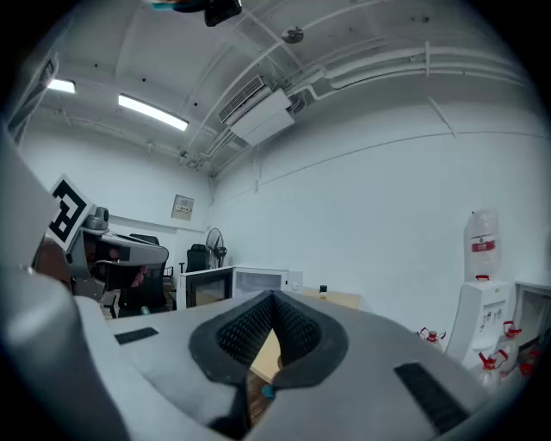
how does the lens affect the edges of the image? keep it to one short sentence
the wide fisheye lens bends the scene and leaves the corners dark.
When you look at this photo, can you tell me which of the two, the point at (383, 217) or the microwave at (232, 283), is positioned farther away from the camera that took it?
It would be the point at (383, 217).
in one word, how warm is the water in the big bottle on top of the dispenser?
unknown
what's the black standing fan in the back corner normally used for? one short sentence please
it's used to blow air around and cool people down.
